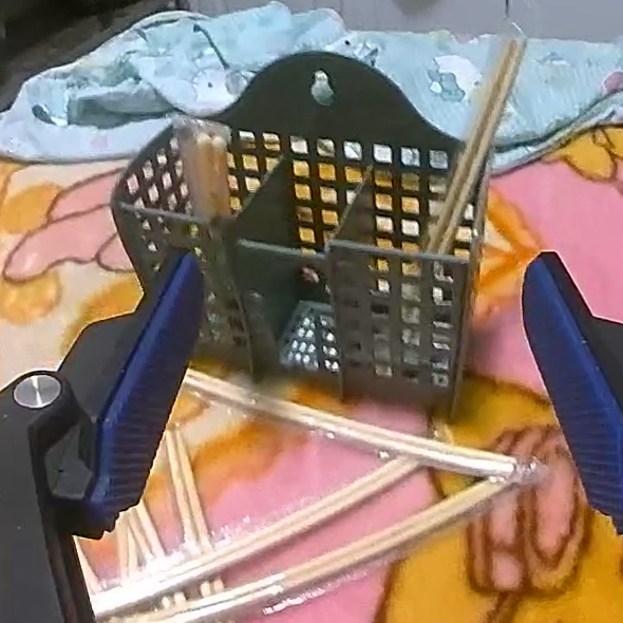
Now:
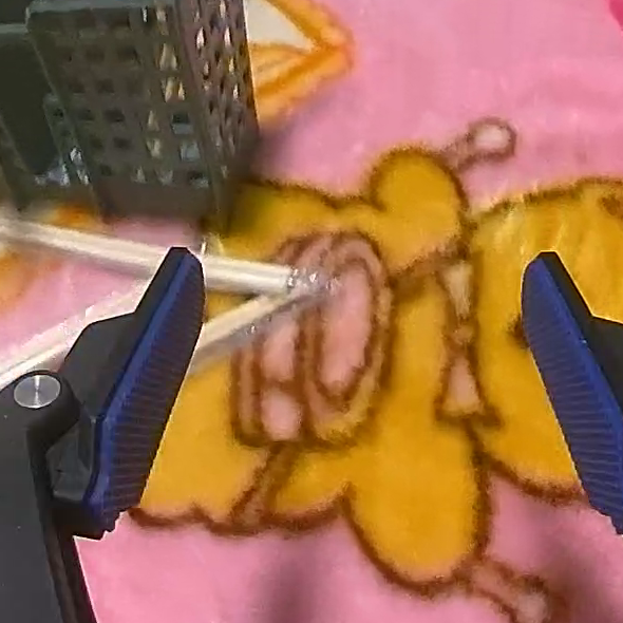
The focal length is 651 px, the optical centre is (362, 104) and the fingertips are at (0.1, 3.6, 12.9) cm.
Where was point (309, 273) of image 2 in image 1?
[527, 462]
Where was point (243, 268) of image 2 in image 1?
[473, 455]
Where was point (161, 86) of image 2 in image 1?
[425, 311]
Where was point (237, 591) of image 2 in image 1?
out of view
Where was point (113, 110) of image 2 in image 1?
[379, 324]
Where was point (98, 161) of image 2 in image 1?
[350, 357]
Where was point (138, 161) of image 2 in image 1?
[389, 359]
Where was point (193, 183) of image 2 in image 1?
[432, 381]
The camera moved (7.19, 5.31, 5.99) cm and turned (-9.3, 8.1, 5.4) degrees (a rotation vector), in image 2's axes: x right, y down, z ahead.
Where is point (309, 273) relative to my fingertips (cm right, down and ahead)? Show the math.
In image 1: (527, 462)
Lens distortion: too large to triangulate
Depth by eye ≈ 24.8 cm
Right of the camera ≈ -2.1 cm
Down from the camera ≈ 6.6 cm
Offset = (right, down, depth) - fingertips = (-2.1, 6.6, 24.8) - (0.1, 3.6, 12.9) = (-2.2, 3.0, 11.9) cm
Between the fingers? no
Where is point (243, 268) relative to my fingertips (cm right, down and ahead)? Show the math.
In image 1: (473, 455)
Lens distortion: too large to triangulate
Depth by eye ≈ 24.0 cm
Right of the camera ≈ -4.6 cm
Down from the camera ≈ 6.3 cm
Offset = (right, down, depth) - fingertips = (-4.6, 6.3, 24.0) - (0.1, 3.6, 12.9) = (-4.7, 2.7, 11.1) cm
Between the fingers? no
